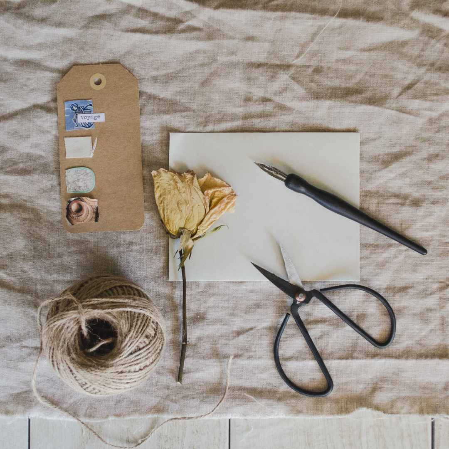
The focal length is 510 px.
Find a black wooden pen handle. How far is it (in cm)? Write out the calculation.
Pixel: (346, 209)
Edge pixels: (287, 178), (426, 252)
Span in the image = √((426 − 287)² + (252 − 178)²) = 157 px
Physical span ≈ 11.3 cm
Distance from the camera = focal length × physical span / span in the image = 510 × 11.3 / 157 = 36.7 cm
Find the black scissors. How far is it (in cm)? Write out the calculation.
Pixel: (305, 298)
Edge pixels: (254, 263), (332, 387)
Span in the image = √((332 − 254)² + (387 − 263)²) = 146 px
Physical span ≈ 10.6 cm
Distance from the camera = focal length × physical span / span in the image = 510 × 10.6 / 146 = 37.0 cm
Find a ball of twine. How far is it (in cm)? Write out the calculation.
Pixel: (102, 336)
Edge pixels: (40, 338), (164, 332)
Span in the image = √((164 − 40)² + (338 − 332)²) = 124 px
Physical span ≈ 8.2 cm
Distance from the camera = focal length × physical span / span in the image = 510 × 8.2 / 124 = 33.7 cm
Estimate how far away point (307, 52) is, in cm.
37.8
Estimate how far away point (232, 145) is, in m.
0.380
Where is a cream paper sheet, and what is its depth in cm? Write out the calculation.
Pixel: (273, 205)
Edge pixels: (169, 166), (357, 206)
Span in the image = √((357 − 169)² + (206 − 166)²) = 192 px
Physical span ≈ 14.3 cm
Distance from the camera = focal length × physical span / span in the image = 510 × 14.3 / 192 = 38.0 cm
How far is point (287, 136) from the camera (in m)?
0.379
